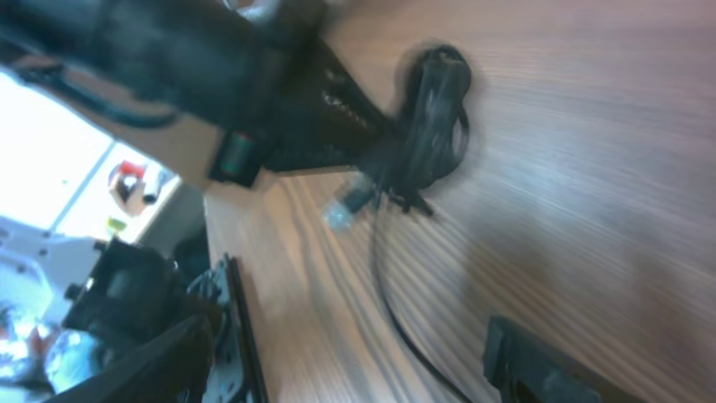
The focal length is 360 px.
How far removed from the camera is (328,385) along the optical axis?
0.285 metres

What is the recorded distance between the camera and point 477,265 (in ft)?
0.808

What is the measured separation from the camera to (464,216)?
0.907 feet

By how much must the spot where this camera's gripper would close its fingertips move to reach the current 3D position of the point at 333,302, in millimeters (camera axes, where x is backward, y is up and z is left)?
(-237, -59, 19)

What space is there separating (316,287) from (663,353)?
270 millimetres

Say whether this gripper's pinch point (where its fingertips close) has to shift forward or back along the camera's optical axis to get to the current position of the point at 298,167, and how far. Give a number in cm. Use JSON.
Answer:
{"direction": "forward", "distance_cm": 9.3}

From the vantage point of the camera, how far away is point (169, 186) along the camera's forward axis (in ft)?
6.153

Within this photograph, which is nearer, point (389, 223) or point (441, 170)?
point (441, 170)

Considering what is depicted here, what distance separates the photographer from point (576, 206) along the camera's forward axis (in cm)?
21.9

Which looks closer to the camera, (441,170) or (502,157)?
(441,170)

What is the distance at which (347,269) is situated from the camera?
1.123 feet

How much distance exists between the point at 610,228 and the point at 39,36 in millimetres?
284

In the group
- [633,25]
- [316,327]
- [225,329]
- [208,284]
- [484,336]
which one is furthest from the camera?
[208,284]

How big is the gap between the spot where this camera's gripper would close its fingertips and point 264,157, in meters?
0.111

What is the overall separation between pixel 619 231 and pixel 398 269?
0.499 feet

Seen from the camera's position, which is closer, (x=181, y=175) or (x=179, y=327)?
(x=179, y=327)

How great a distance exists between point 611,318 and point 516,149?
137 millimetres

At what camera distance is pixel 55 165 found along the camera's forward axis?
2023 mm

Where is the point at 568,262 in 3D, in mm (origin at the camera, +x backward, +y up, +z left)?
(-205, -35, -122)

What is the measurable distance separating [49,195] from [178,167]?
1814 mm

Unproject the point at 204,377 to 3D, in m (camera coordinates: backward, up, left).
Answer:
(-0.091, -0.045, 0.038)

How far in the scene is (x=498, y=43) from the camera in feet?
1.182

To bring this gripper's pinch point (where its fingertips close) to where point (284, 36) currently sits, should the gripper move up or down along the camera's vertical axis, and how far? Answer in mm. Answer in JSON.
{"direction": "up", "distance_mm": 98}

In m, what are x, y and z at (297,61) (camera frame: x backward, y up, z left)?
(-0.159, 0.061, 0.025)

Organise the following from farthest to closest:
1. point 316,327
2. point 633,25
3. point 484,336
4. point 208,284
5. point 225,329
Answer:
1. point 208,284
2. point 225,329
3. point 316,327
4. point 633,25
5. point 484,336

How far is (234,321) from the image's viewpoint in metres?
0.391

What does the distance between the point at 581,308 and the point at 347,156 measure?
0.146 m
